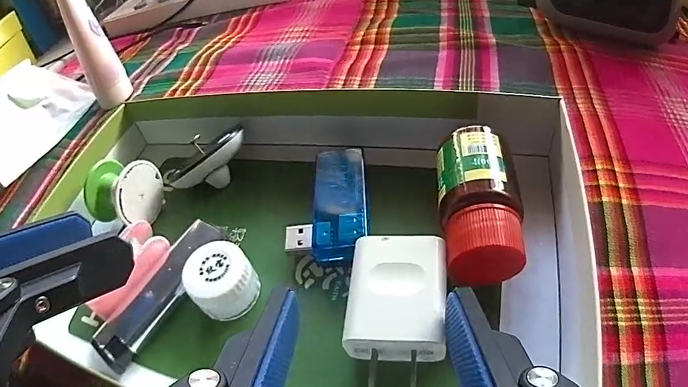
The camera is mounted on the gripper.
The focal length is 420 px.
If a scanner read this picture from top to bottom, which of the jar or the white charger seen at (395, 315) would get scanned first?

the jar

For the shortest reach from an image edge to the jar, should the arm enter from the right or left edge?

right

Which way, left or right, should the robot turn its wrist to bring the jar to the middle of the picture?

right

